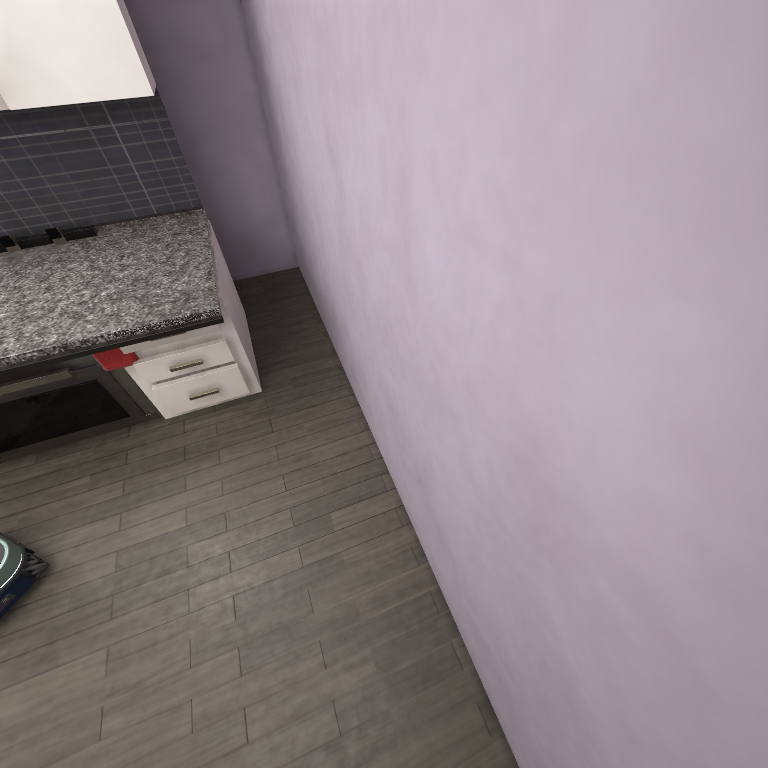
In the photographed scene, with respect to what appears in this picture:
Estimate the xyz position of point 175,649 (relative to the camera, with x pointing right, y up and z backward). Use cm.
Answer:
(-93.7, -119.3, -162.6)

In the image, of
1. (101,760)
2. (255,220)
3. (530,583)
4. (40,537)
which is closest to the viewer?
(530,583)

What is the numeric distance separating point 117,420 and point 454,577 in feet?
7.417

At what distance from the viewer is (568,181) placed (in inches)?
16.71

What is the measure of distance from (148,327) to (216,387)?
0.649 meters

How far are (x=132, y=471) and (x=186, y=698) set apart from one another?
4.179ft

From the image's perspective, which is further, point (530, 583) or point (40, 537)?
point (40, 537)

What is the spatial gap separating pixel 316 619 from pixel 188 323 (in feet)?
5.081

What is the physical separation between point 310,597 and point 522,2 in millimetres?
2050

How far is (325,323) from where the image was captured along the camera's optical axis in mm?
3013

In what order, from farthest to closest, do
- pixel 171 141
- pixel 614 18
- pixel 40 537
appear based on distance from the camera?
pixel 171 141, pixel 40 537, pixel 614 18

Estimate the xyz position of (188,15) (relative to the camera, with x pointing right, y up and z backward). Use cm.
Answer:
(-123.6, 233.0, -228.8)

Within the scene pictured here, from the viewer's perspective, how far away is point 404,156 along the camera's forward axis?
798 millimetres

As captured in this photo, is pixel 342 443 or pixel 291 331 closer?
pixel 342 443

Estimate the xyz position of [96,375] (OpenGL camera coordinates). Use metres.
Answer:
(-1.644, 0.049, -2.070)

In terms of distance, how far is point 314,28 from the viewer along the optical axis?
111.6 cm

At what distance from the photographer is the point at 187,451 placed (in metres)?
2.307

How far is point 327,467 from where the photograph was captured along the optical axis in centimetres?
220.9

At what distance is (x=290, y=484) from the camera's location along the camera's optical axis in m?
2.141

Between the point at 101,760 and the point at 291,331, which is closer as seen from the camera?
the point at 101,760

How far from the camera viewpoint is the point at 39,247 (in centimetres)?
226.7

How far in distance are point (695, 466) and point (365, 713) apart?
1709mm

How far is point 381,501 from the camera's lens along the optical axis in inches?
81.05
